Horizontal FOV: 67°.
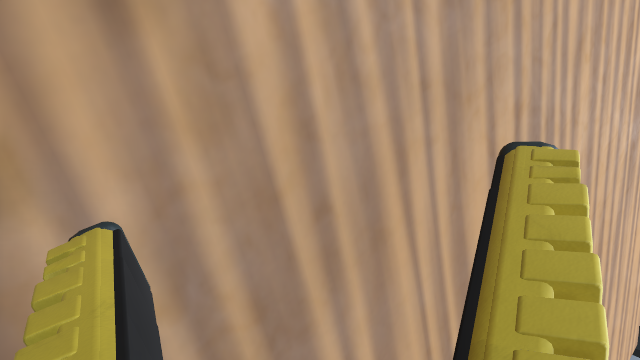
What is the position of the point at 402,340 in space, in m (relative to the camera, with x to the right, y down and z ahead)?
(0.061, 0.119, 0.357)

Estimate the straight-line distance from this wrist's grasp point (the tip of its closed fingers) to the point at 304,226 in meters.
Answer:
0.12

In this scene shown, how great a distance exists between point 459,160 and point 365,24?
0.15 metres

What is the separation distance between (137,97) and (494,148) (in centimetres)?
30.4

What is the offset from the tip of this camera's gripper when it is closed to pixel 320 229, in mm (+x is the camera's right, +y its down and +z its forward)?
(3, 15, 129)

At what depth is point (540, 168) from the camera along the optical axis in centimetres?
11.3

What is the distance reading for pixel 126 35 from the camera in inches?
6.97

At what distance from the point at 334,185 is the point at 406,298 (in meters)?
0.13

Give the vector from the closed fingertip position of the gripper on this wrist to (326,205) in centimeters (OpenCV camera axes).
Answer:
(0.6, 0.1, 12.8)

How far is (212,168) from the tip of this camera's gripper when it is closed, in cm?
8.7

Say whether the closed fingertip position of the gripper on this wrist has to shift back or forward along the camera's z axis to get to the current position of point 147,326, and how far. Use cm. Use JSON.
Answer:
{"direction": "back", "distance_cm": 2.2}

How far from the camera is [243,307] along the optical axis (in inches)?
9.54

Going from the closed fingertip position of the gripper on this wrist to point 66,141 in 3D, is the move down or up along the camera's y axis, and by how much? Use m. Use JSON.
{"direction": "up", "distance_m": 0.027}

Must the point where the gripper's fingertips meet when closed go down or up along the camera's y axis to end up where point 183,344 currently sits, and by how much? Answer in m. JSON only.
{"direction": "down", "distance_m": 0.062}

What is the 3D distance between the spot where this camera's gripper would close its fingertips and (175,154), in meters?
0.09

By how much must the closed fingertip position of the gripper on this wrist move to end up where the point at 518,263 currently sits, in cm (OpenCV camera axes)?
(3.8, 0.2, -5.5)

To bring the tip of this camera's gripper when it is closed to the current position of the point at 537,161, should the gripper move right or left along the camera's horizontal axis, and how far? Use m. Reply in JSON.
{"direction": "right", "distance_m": 0.055}

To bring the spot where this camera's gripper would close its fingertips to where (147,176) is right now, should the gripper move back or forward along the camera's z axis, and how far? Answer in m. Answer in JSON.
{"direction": "forward", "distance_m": 0.051}

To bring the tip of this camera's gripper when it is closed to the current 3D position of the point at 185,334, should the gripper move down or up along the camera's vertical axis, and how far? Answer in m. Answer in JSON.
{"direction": "down", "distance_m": 0.058}

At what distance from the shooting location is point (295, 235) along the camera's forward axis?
25.8cm
